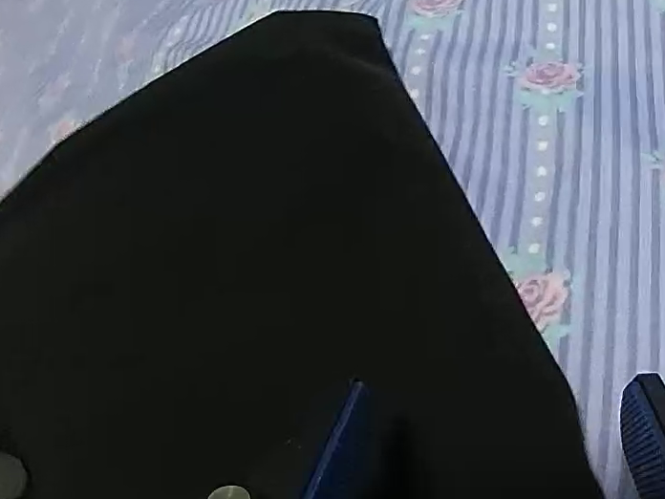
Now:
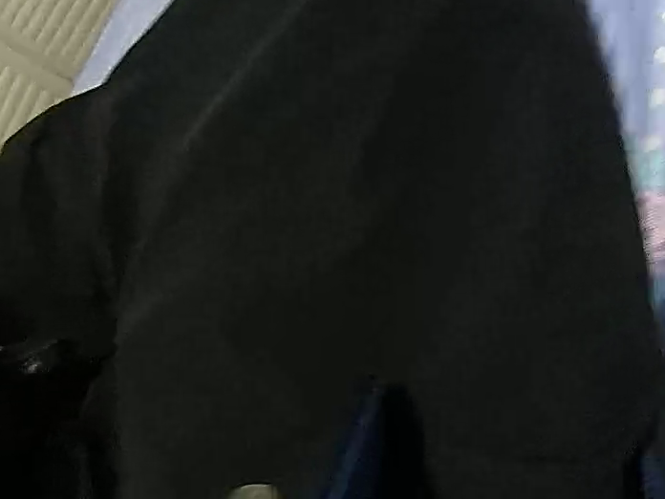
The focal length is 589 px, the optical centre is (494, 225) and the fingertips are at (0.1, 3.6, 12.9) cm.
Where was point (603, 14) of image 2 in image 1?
[485, 169]
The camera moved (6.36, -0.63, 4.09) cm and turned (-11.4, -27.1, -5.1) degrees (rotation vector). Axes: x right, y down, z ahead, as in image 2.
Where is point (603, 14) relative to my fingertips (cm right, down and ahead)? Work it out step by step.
Same point in image 1: (485, 169)
Lens distortion: large, but it mostly cancels out here
Without the rotation = (485, 169) rotated by (11.4, 27.1, 5.1) degrees = (803, 44)
Parallax in x = 803 - 603 = 200 px
Pixels from centre = 803 - 494 = 309 px
Depth = (focal length * move right - pixels from centre * move ahead) / parallax = (589 * 6.36 - 309 * 4.09) / 200 = (3746.04 - 1263.81) / 200 = 2482.23 / 200 = 12.4 cm
Right of the camera: about 2.4 cm
Down from the camera: about -4.7 cm
Offset = (right, down, depth) - fingertips = (2.4, -4.7, 12.4) - (0.1, 3.6, 12.9) = (2.3, -8.3, -0.5) cm
Between the fingers? no
